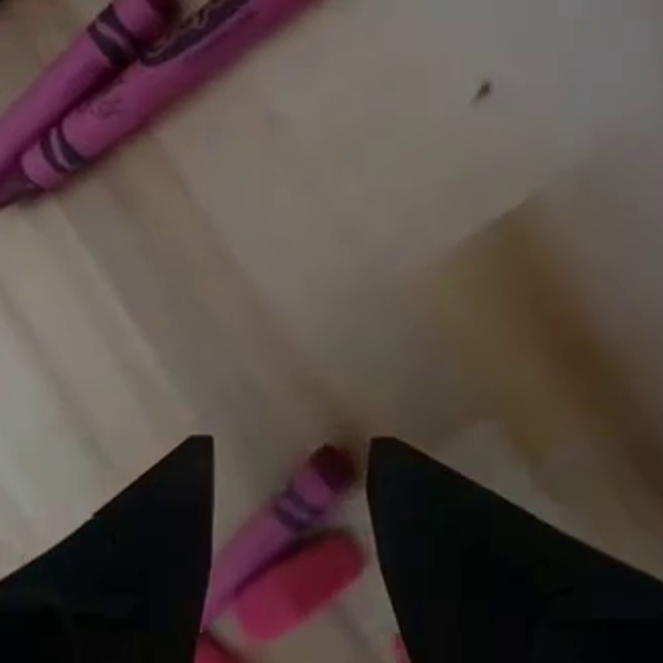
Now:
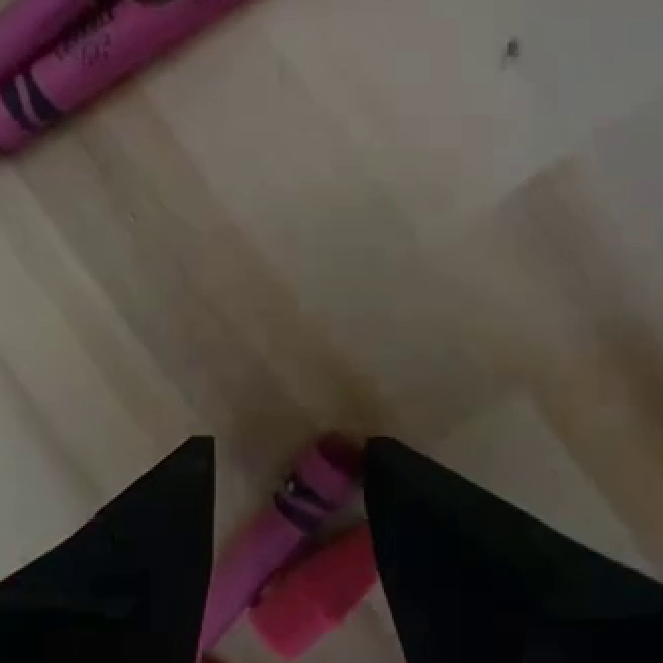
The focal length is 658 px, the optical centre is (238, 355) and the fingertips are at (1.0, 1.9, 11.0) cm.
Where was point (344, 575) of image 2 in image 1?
[320, 574]
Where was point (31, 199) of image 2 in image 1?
[71, 229]
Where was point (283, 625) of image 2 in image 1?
[264, 615]
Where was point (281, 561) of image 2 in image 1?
[265, 559]
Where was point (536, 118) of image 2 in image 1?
[507, 154]
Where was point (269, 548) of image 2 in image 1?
[256, 547]
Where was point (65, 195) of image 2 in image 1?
[97, 226]
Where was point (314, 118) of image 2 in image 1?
[296, 161]
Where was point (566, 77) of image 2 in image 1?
[537, 115]
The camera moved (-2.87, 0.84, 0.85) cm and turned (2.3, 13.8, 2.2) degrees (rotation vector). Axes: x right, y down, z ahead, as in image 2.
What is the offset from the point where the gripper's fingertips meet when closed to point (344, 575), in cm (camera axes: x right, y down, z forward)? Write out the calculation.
In image 1: (320, 574)
Lens distortion: small
Without the rotation = (320, 574) rotated by (-2.3, -13.8, -2.2) degrees = (170, 603)
Parallax in x = 170 - 344 = -174 px
Pixels from centre = 170 - 238 = -68 px
Depth = (focal length × move right - pixels from centre × move ahead) / parallax = (658 × (-2.87) - (-68) × 0.85) / (-174) = (-1888.46 - (-57.8)) / (-174) = -1830.66 / (-174) = 10.5 cm
Right of the camera = (x - centre x) × depth / focal length = (344 - 238) × 10.5 / 658 = 1.7 cm
Down from the camera = (y - centre y) × depth / focal length = (575 - 355) × 10.5 / 658 = 3.5 cm
Offset = (right, down, depth) - fingertips = (1.7, 3.5, 10.5) - (1.0, 1.9, 11.0) = (0.7, 1.6, -0.5) cm
Is that point where the fingertips would close? maybe
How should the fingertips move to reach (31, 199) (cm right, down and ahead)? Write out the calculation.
In image 1: (71, 229)
Lens distortion: small
Without the rotation = (71, 229) rotated by (-2.3, -13.8, -2.2) degrees = (-115, 256)
Parallax in x = -115 - 31 = -146 px
Pixels from centre = -115 - 238 = -353 px
Depth = (focal length × move right - pixels from centre × move ahead) / parallax = (658 × (-2.87) - (-353) × 0.85) / (-146) = (-1888.46 - (-300.05)) / (-146) = -1588.41 / (-146) = 10.9 cm
Right of the camera = (x - centre x) × depth / focal length = (31 - 238) × 10.9 / 658 = -3.4 cm
Down from the camera = (y - centre y) × depth / focal length = (199 - 355) × 10.9 / 658 = -2.6 cm
Offset = (right, down, depth) - fingertips = (-3.4, -2.6, 10.9) - (1.0, 1.9, 11.0) = (-4.4, -4.5, -0.1) cm
Is that point where the fingertips would close? no
